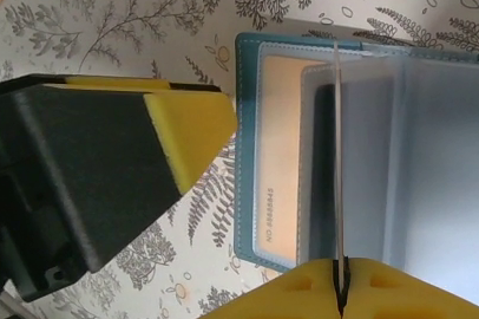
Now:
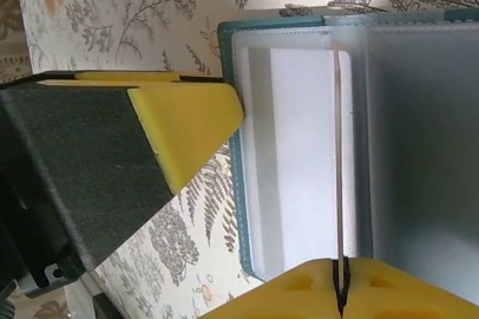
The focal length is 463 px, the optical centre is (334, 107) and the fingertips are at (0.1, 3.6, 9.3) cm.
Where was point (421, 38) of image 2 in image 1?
[453, 72]
